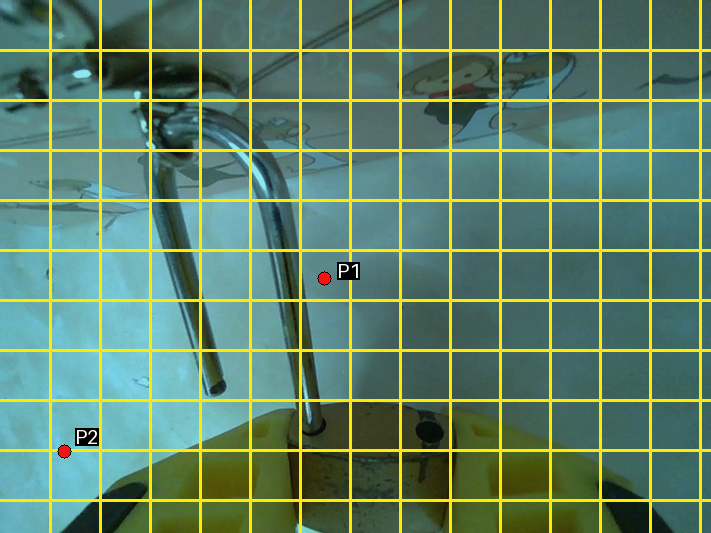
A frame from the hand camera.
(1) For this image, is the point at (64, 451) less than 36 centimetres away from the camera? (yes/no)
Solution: Yes
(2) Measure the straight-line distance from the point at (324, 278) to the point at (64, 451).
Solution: The distance is about 11.7 centimetres.
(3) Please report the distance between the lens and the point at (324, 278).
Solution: About 11.2 centimetres from the camera.
